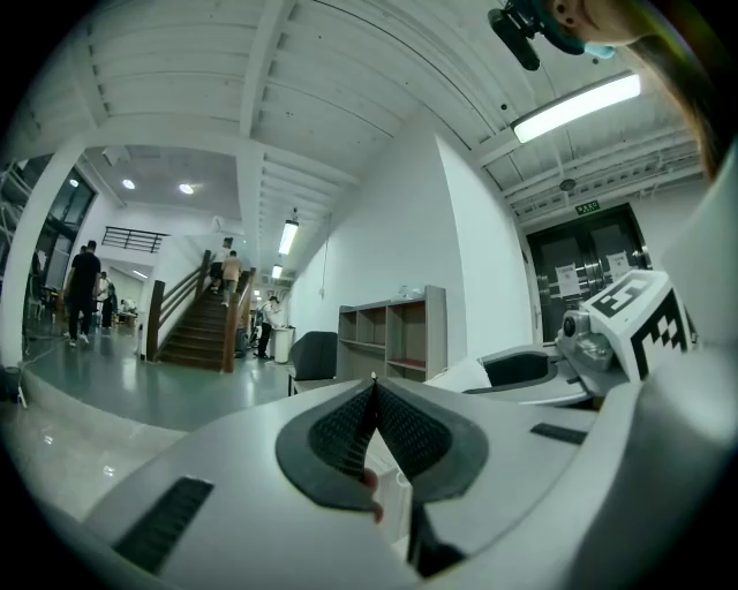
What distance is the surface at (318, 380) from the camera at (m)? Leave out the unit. 1.233
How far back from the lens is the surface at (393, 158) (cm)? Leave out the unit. 122.3
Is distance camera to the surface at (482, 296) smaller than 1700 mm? Yes.
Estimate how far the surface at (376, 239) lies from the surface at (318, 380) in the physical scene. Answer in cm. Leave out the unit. 117.1
